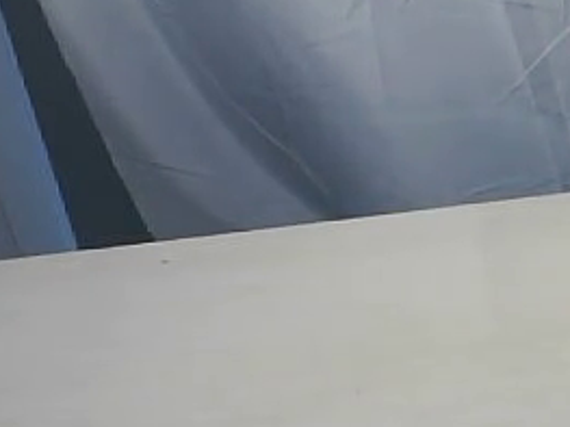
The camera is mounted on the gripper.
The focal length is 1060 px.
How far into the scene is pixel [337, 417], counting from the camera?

The depth is 49.7 cm.

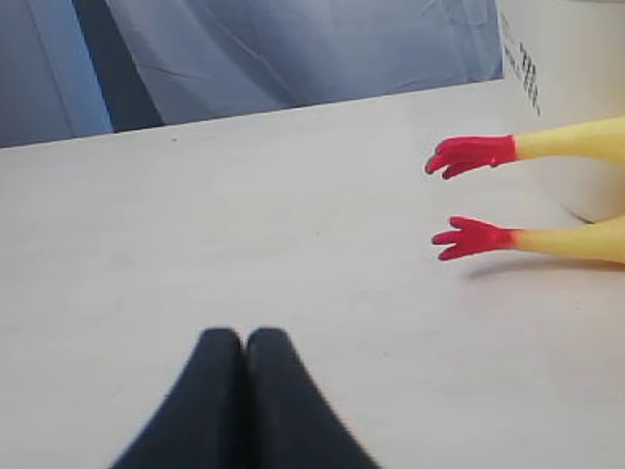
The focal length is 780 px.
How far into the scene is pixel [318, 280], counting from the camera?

The depth is 47.6 cm.

